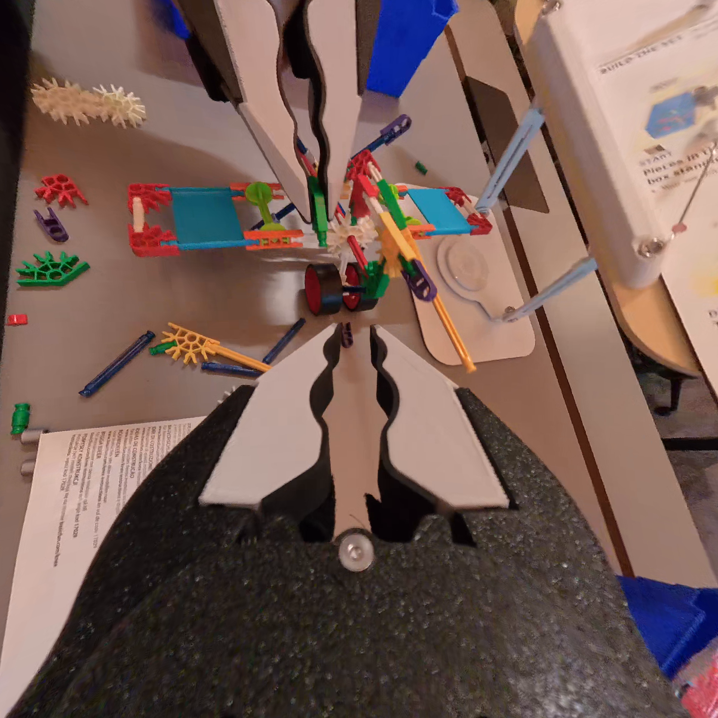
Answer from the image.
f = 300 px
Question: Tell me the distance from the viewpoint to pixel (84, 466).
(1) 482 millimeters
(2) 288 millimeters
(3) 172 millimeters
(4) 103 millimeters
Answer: 3

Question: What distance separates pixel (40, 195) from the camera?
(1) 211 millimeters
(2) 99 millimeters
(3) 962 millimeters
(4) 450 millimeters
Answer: 1

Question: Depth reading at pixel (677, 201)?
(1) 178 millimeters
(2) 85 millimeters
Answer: 1

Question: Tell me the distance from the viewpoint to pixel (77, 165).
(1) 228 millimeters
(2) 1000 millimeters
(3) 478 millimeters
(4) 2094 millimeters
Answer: 1

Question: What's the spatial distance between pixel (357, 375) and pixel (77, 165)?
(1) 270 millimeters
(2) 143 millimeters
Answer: 1

